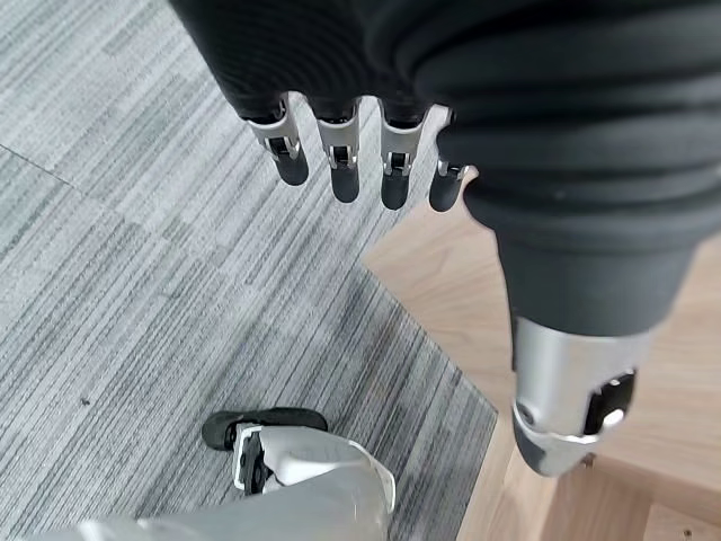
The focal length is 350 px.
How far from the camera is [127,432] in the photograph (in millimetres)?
499

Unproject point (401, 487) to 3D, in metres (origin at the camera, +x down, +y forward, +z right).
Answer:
(0.339, 0.607, 0.058)

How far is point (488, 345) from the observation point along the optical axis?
1.609ft

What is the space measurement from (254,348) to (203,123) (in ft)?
1.263

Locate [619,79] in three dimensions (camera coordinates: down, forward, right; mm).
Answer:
(-24, 39, 28)

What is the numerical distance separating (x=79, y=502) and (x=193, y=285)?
0.323 meters

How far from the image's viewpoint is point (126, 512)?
0.485 m

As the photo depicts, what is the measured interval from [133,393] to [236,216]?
1.001ft

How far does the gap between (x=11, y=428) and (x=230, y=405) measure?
0.271 m

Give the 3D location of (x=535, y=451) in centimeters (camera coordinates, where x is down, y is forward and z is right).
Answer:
(3.6, 7.8, 3.7)

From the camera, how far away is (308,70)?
0.258ft

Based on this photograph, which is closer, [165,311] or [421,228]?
[421,228]

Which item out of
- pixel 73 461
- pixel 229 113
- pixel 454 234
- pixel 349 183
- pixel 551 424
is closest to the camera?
pixel 551 424

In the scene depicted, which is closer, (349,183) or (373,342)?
(349,183)

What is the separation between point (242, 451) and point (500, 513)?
447mm

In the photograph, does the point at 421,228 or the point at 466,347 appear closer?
the point at 421,228

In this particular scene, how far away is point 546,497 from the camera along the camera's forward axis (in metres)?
0.616

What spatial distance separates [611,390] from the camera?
2.41 inches

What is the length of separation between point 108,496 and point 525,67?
0.653m

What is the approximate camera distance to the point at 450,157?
6.1 centimetres

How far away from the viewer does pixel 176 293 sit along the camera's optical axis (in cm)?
54.3

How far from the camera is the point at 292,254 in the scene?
606 mm

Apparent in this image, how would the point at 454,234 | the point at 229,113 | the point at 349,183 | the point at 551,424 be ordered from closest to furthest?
the point at 551,424, the point at 349,183, the point at 454,234, the point at 229,113
